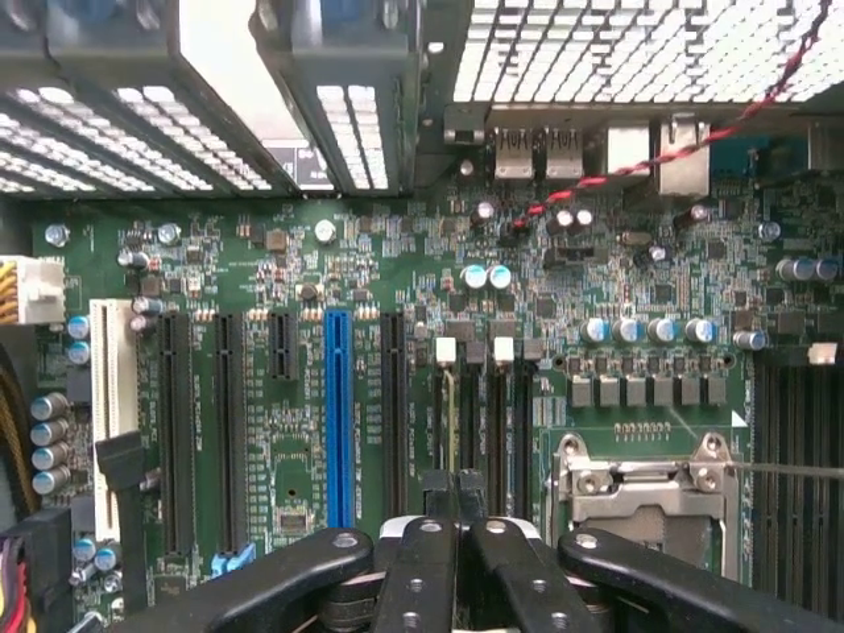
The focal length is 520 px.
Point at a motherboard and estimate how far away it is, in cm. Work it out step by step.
Pixel: (303, 355)
Edge pixels: (50, 411), (753, 371)
Span in pixels = sqrt((753 - 50)**2 + (411 - 371)**2) = 704 px
Physical span ~ 26.8 cm
Distance from the camera = focal length * physical span / span in pixels = 520 * 26.8 / 704 = 19.8 cm
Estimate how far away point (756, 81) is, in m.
0.148
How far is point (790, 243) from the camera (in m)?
0.201
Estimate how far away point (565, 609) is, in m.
0.075
